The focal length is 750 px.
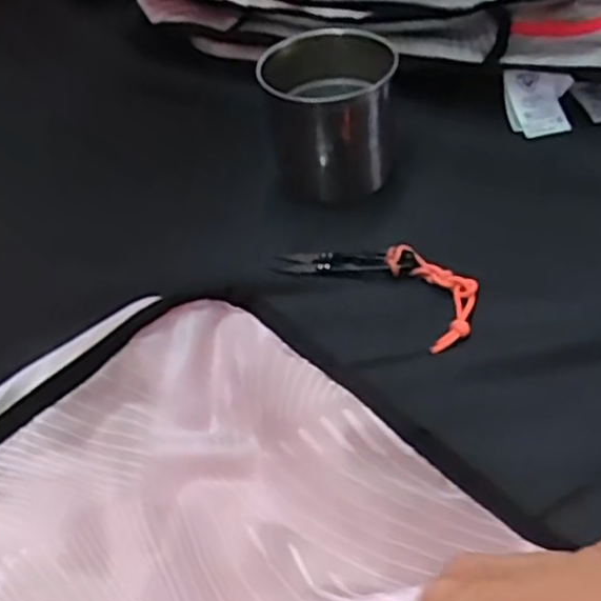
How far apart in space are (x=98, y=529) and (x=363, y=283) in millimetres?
244

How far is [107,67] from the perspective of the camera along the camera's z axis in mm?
839

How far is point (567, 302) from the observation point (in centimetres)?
47.3

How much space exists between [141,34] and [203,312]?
0.518m

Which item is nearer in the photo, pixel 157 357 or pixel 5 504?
pixel 5 504

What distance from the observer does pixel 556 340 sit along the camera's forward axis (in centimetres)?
45.1

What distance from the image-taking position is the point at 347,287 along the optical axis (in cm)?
51.1

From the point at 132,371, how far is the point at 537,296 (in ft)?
0.857

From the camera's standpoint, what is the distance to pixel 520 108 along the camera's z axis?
629 millimetres

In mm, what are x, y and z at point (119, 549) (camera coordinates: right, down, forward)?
(-84, 116, 345)

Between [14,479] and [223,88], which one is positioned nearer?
[14,479]

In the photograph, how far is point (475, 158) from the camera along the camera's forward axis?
609 millimetres

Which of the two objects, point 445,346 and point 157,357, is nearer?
point 157,357

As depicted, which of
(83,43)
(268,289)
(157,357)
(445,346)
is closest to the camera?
(157,357)

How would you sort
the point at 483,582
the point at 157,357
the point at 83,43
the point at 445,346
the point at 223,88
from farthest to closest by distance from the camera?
the point at 83,43 > the point at 223,88 > the point at 445,346 > the point at 157,357 > the point at 483,582

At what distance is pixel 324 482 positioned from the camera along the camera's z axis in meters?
0.349

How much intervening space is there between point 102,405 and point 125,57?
1.791ft

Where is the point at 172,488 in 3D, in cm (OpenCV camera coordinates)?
(-6.3, 9.3, 36.8)

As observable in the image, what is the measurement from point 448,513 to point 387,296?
191 mm

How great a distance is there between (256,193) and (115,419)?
340 millimetres

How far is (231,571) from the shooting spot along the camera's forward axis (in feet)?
1.083

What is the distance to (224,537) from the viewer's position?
1.139 feet

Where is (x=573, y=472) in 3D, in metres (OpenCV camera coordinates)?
(0.145, 0.091, 0.386)
